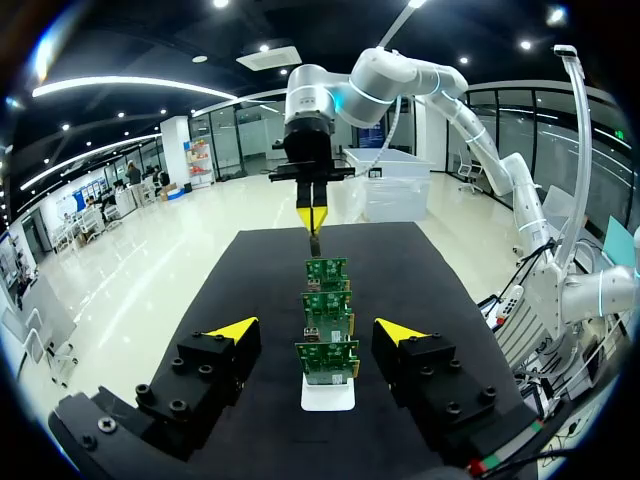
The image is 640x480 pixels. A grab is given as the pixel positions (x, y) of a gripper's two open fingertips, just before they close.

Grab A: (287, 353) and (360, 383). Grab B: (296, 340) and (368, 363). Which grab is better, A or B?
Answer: B

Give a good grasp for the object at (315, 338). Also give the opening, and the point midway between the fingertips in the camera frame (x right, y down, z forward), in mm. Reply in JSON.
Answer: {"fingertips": [[288, 354], [368, 354]], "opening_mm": 89, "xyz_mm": [6, 124, 209]}

